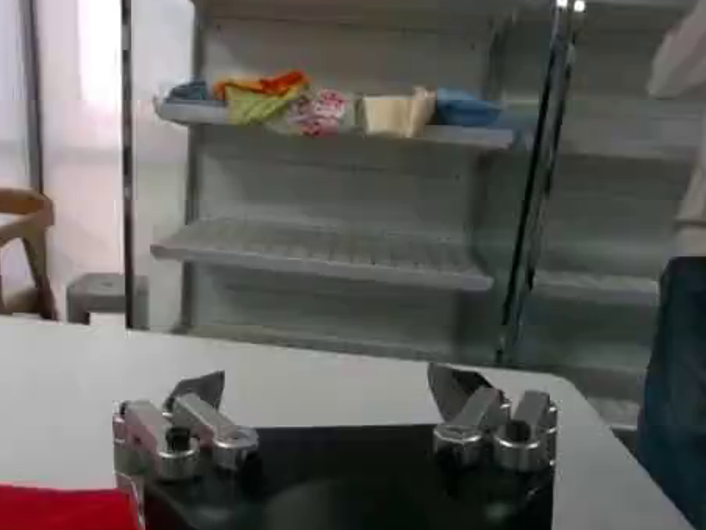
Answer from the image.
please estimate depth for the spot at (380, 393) 0.577 meters
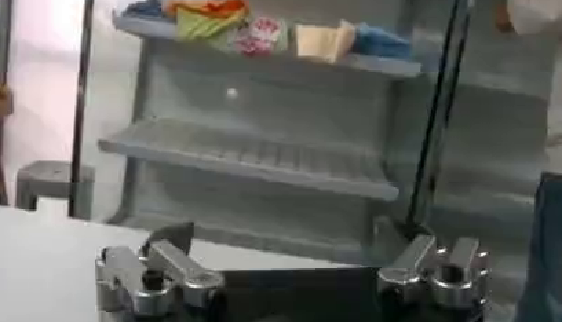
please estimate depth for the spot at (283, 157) 1.481 meters
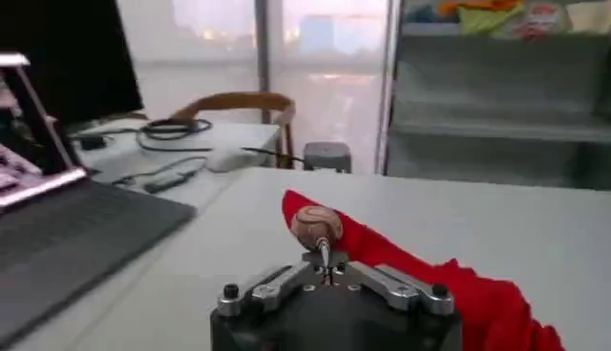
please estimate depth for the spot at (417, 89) 1.546 meters
